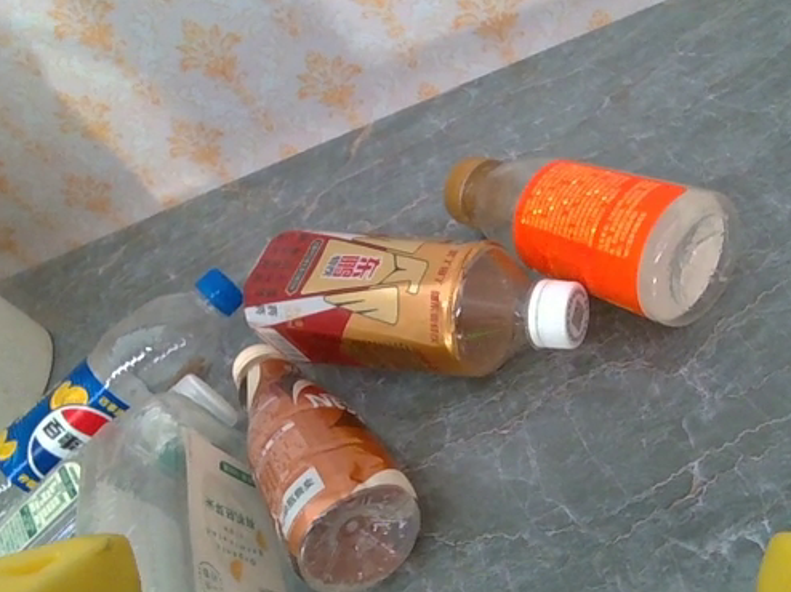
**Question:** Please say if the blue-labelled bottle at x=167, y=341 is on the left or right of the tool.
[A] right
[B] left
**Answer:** [B]

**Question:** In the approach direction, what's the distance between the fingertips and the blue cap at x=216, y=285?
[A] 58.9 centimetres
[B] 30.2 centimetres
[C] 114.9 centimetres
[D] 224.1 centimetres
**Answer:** [B]

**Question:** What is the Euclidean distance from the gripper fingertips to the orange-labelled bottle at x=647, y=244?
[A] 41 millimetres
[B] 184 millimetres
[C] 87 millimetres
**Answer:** [B]

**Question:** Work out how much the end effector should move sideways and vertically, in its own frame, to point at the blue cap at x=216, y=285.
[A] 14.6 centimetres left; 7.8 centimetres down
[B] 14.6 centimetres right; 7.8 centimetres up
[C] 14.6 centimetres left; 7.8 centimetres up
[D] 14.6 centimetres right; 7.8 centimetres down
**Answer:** [A]

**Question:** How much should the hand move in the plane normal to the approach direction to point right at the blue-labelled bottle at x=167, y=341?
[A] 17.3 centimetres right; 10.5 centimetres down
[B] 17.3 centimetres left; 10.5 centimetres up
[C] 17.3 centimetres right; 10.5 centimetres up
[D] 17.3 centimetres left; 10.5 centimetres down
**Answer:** [D]

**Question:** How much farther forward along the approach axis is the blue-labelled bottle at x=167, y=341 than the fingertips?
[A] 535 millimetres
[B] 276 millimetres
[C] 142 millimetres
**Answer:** [B]

